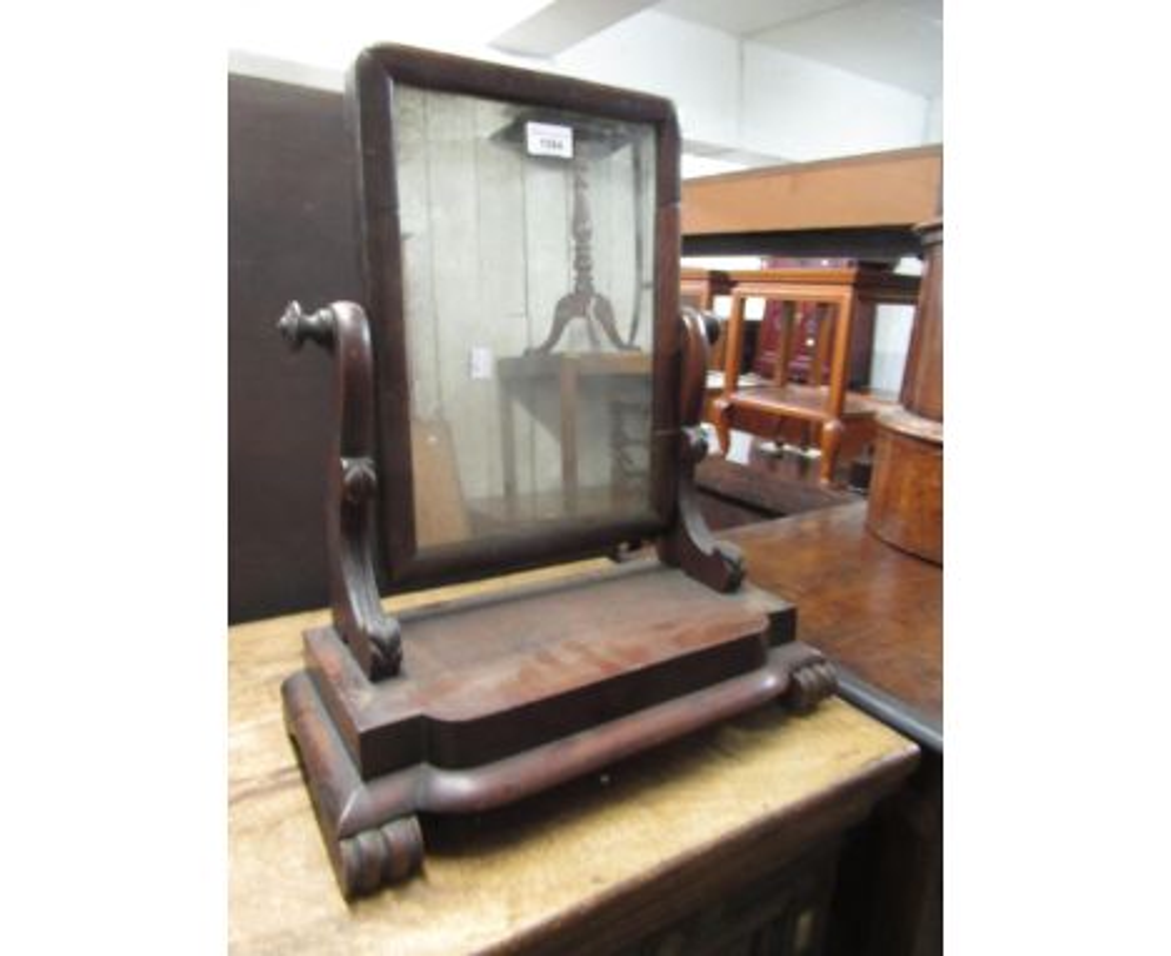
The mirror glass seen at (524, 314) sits 0.88 metres from the camera.
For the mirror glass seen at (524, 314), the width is 0.22 metres.
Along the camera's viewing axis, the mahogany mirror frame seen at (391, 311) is 0.78 metres out.
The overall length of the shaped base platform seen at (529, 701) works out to 0.40 metres.
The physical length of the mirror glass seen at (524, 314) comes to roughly 0.38 metres.
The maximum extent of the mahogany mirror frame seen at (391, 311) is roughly 0.42 metres.
